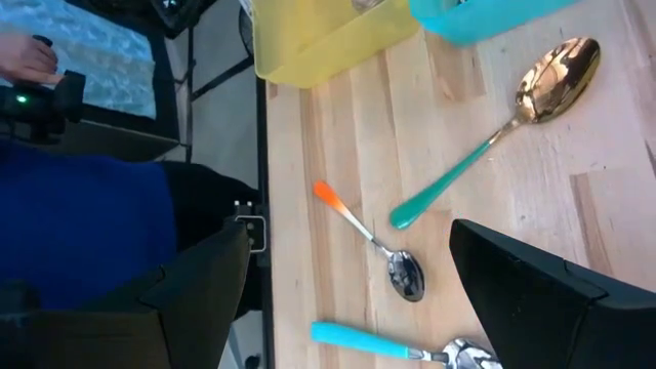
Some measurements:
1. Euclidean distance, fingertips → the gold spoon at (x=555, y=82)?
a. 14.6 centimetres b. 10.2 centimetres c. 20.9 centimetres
c
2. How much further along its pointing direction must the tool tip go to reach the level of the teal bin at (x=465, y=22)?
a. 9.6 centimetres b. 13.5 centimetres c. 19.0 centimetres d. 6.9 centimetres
c
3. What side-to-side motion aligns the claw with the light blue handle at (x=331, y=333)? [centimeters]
0.5 centimetres to the left
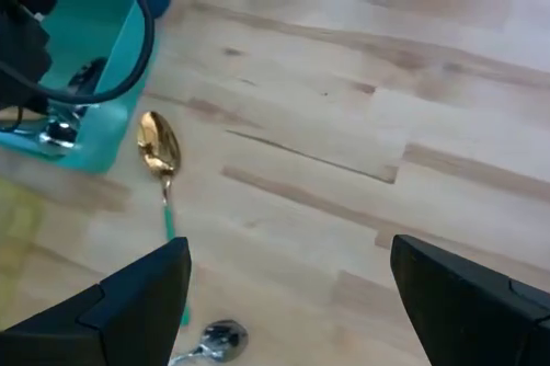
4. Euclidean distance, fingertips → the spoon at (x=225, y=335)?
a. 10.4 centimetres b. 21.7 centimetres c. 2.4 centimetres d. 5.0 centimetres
b
